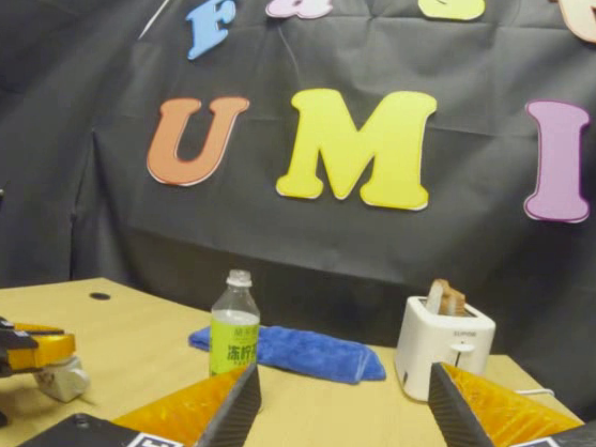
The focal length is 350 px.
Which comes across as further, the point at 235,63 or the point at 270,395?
the point at 235,63

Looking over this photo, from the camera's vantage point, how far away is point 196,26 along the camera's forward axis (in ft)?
3.692

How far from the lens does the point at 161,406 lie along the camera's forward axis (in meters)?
0.104

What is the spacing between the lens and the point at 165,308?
32.60 inches

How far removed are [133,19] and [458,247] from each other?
65.91 inches

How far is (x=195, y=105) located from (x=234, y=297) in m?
0.839

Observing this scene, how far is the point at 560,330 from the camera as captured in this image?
1.758 feet

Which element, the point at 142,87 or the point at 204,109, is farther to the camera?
the point at 142,87

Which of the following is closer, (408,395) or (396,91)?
(408,395)

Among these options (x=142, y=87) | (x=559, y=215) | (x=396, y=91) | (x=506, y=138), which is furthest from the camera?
(x=142, y=87)

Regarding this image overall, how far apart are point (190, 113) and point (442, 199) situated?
0.811 metres

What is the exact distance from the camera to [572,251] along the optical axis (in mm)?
536

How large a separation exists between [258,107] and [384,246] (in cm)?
56.0

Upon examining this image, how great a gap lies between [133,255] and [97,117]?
2.261ft

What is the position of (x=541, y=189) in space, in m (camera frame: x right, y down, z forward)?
(0.488, -0.077, 0.567)

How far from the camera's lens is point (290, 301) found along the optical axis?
0.808m

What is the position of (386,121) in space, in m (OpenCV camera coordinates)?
(0.202, -0.272, 0.756)

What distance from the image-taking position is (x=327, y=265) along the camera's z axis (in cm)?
76.7

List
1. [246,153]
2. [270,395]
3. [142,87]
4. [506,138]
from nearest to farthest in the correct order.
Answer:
1. [270,395]
2. [506,138]
3. [246,153]
4. [142,87]

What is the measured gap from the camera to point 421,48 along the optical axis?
0.758 meters

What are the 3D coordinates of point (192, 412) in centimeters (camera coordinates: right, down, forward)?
(-4.2, 7.8, 10.5)

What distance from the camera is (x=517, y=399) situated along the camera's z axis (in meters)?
0.093
